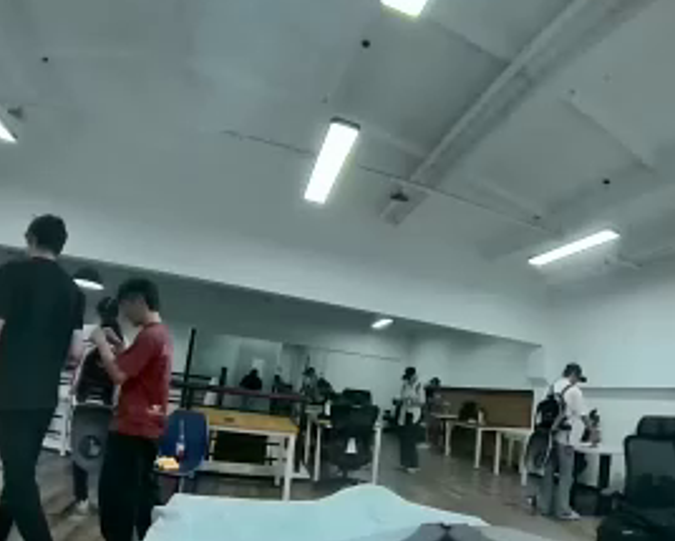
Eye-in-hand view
Is pixel x=406, y=250 less than 2.9 m away from where the picture was taken?
no

Locate any cloth with one point.
x=255, y=529

I'd like to know the distance between pixel x=361, y=262 and pixel x=623, y=225. No need to be exact.
3.1 m

